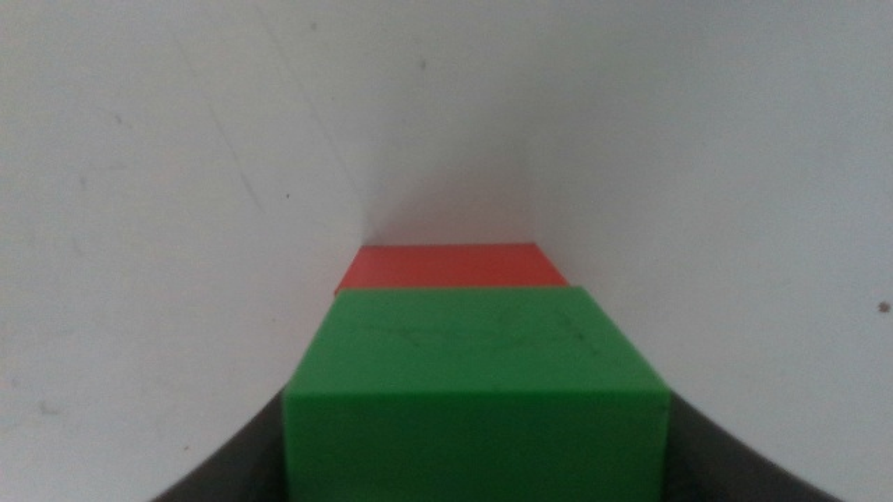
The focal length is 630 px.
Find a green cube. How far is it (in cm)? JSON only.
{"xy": [475, 391], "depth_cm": 9.2}
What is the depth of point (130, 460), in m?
0.185
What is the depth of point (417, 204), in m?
0.173
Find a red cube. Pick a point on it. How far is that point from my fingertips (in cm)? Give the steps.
Where the fingertips would meet: at (473, 405), depth ~ 11.9 cm
Red cube: at (449, 262), depth ~ 16.4 cm
Forward = object depth - fingertip depth = 16.4 - 11.9 = 4.5 cm
Right of the fingertips ~ -0.5 cm
Down from the fingertips ~ -2.6 cm
Distance = sqrt(forward**2 + right**2 + down**2) = sqrt(4.5**2 + (-0.5)**2 + (-2.6)**2) = 5.2 cm
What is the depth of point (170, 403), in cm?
18.2
